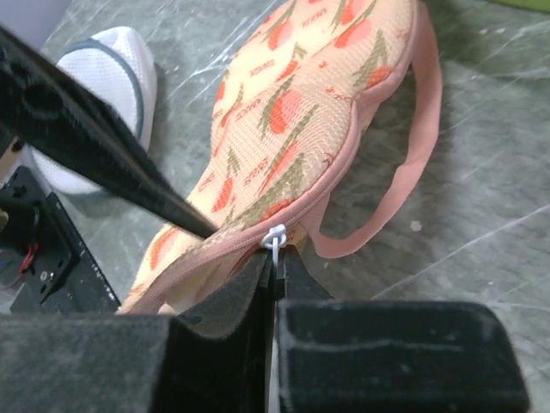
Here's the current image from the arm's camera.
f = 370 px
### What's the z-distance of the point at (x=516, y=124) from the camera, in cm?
23 cm

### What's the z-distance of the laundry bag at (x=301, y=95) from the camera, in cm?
17 cm

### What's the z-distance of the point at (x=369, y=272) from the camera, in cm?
25 cm

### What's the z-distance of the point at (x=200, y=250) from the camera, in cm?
13 cm

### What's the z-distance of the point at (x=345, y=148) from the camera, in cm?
14 cm

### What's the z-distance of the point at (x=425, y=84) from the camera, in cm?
25 cm

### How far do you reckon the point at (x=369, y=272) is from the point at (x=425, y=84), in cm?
13 cm

